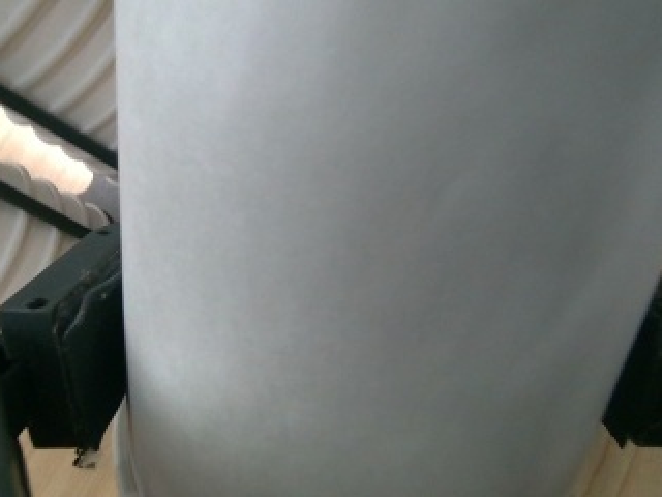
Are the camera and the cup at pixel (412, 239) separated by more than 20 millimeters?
yep

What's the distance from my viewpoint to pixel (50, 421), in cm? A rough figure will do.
about 7 centimeters

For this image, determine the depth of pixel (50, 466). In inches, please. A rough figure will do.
about 8 inches

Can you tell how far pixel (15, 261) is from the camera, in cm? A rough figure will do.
about 17 centimeters

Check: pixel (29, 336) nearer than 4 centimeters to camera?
nope

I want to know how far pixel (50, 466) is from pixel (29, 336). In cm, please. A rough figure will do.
about 18 centimeters

